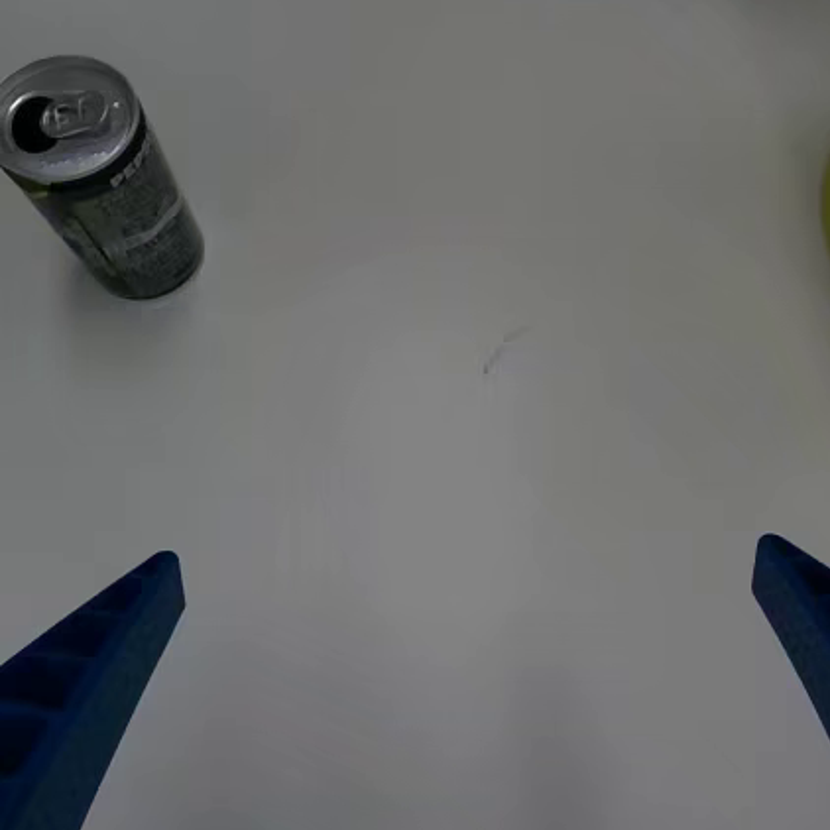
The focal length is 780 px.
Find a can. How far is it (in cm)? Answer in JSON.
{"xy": [83, 148], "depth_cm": 25.9}
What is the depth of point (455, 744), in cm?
29.4
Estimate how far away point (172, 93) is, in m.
0.382
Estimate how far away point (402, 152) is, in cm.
38.5
